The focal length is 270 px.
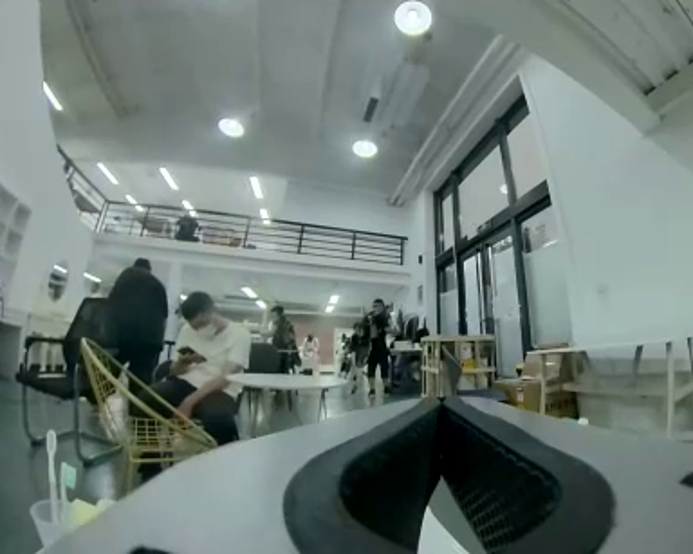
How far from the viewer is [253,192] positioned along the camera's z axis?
6.37 meters

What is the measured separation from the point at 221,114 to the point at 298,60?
2.11 m

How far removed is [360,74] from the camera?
13.637 ft

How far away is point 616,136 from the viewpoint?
138.2 cm

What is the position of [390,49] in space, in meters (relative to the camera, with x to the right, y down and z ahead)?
(0.450, -3.633, 3.571)

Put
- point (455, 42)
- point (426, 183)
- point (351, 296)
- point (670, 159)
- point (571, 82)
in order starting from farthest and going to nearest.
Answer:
1. point (351, 296)
2. point (426, 183)
3. point (455, 42)
4. point (571, 82)
5. point (670, 159)

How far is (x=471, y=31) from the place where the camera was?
2827 millimetres

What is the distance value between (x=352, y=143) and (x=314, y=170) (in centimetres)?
124.3

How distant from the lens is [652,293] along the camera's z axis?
45.08 inches

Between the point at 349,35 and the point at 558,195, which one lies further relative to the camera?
the point at 349,35

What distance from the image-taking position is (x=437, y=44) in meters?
3.22

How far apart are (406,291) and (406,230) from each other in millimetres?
1579

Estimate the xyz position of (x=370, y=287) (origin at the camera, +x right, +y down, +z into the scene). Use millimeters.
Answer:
(547, 252, 6326)

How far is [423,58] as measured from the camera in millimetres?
3531

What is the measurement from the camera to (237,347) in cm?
165.1

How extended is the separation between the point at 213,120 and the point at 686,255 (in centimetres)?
749.3

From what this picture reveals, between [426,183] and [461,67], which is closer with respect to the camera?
[461,67]

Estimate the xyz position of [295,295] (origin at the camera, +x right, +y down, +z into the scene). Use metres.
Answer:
(-1.256, 0.437, 6.903)

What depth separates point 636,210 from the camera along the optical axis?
4.172 feet

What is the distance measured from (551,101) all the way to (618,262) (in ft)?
6.73

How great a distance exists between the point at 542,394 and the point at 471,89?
4226 mm

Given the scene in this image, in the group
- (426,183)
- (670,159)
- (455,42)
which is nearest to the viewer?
(670,159)
